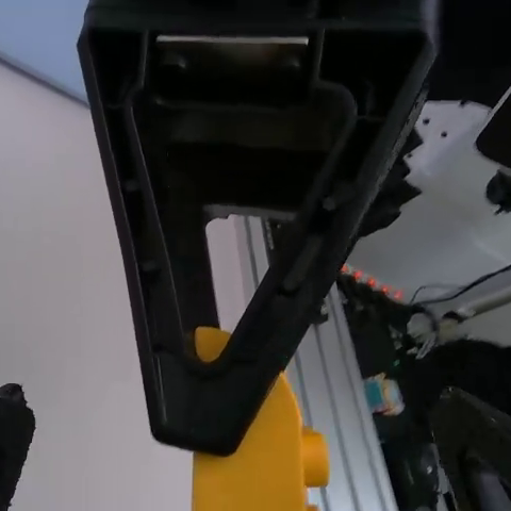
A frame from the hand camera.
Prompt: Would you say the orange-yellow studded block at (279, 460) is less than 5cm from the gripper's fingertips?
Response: Yep

